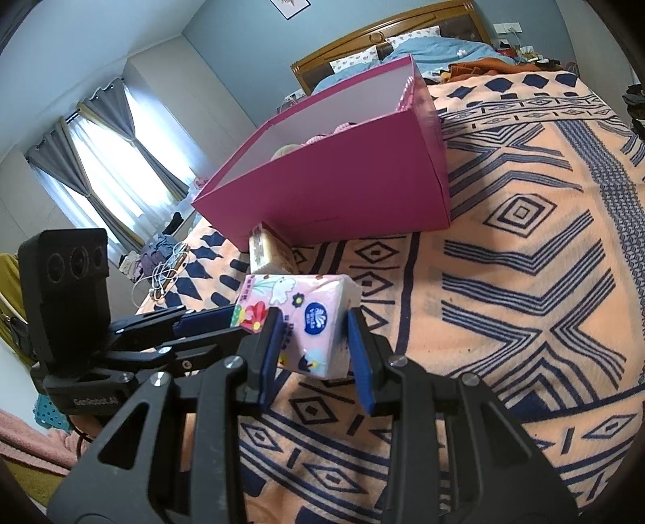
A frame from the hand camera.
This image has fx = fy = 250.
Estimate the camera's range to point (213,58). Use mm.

About 2077 mm

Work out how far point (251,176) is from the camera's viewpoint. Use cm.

About 21.6 cm

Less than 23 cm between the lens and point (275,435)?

Yes

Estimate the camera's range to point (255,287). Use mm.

About 148 mm

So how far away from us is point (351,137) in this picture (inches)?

About 6.0 in

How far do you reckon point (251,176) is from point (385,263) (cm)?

About 14.1 cm

